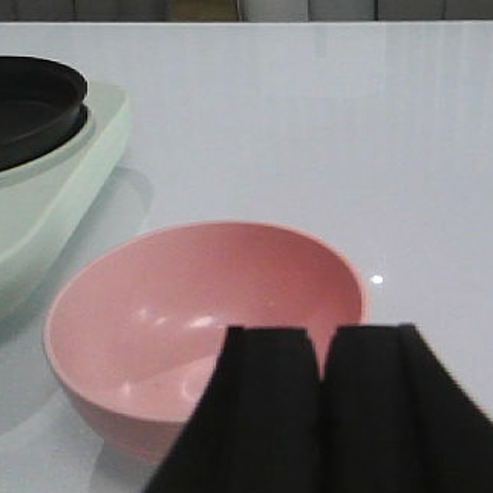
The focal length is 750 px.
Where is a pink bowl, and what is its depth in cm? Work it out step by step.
Pixel: (133, 333)
Opposite edges: (67, 394), (325, 245)
Apparent span = √((325 - 67)² + (394 - 245)²) = 298 px
True span ≈ 13.1 cm
Depth = focal length × true span / apparent span = 750 × 13.1 / 298 = 33.0 cm
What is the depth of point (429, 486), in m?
0.078
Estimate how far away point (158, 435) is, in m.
0.271
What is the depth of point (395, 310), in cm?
41.4
